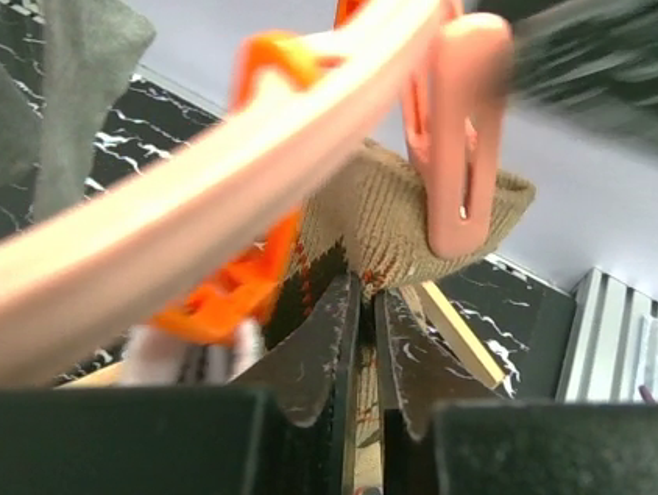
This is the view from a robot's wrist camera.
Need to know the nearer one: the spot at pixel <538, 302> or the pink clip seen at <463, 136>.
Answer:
the pink clip seen at <463, 136>
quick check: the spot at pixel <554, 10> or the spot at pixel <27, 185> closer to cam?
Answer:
the spot at pixel <554, 10>
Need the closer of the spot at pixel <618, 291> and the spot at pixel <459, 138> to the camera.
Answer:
the spot at pixel <459, 138>
